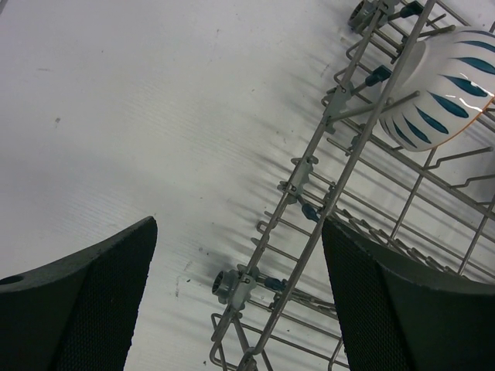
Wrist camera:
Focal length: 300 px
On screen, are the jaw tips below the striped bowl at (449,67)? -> yes
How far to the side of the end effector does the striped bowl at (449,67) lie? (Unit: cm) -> right: 15.5 centimeters
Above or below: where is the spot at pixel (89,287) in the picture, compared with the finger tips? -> below
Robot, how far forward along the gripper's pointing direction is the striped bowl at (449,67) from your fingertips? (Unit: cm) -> approx. 13.2 centimeters
